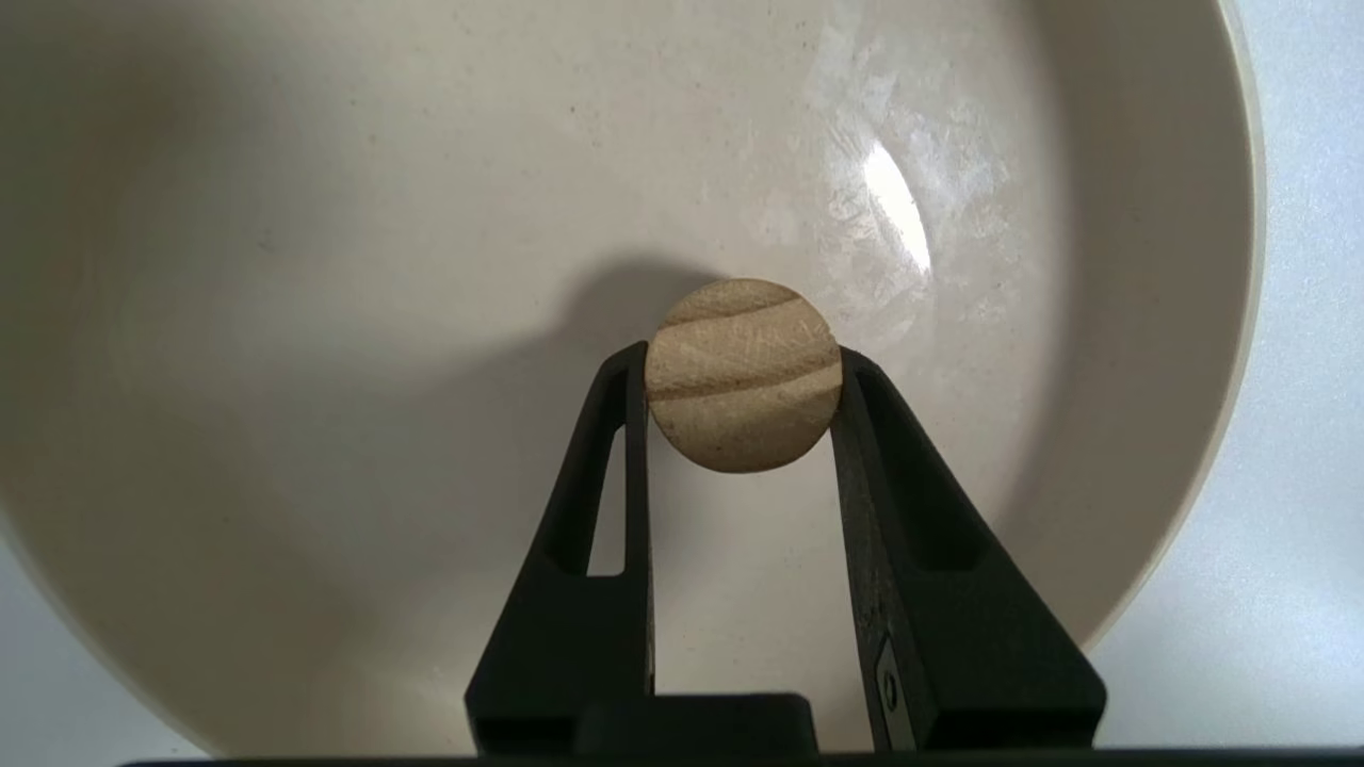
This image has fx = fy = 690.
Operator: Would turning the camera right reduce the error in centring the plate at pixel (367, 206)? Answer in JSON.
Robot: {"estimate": "no"}
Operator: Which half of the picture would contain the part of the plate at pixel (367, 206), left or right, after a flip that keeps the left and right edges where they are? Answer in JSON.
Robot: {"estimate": "left"}
